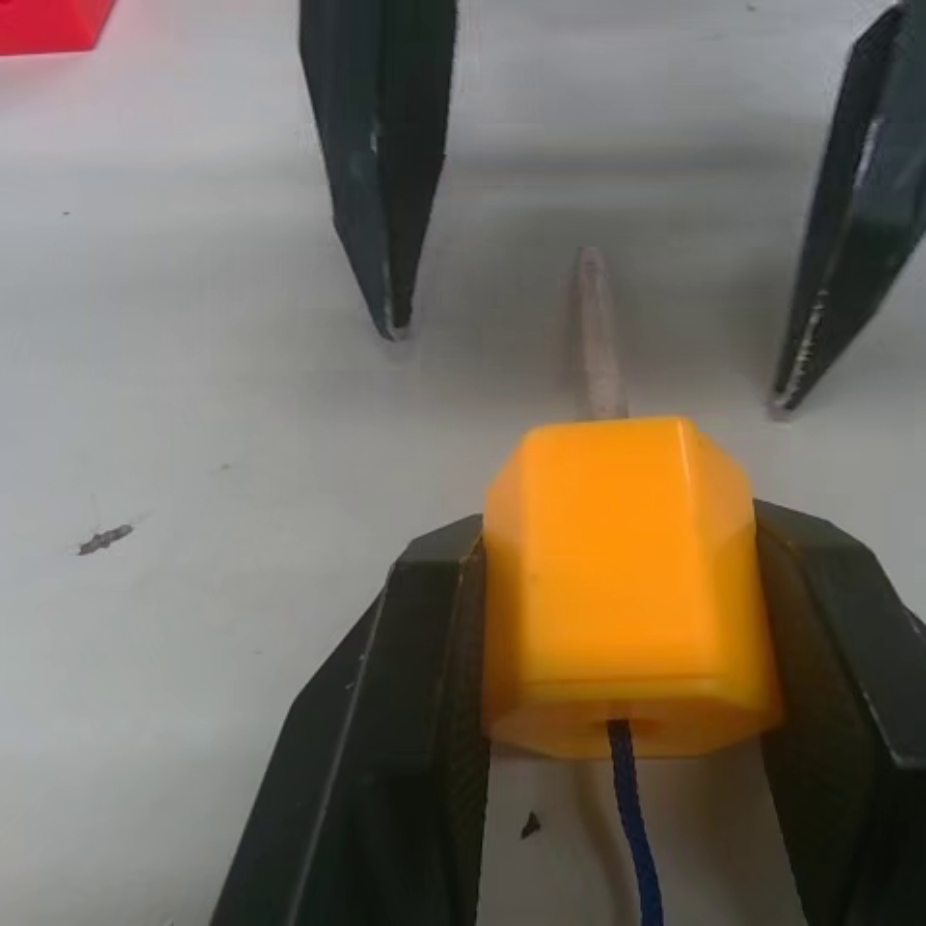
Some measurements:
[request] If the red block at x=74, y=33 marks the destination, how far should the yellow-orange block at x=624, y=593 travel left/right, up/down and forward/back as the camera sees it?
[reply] Left: 11.4 cm, up: 10.9 cm, forward: 9.6 cm.
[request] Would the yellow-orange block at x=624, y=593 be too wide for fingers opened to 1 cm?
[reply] Yep.
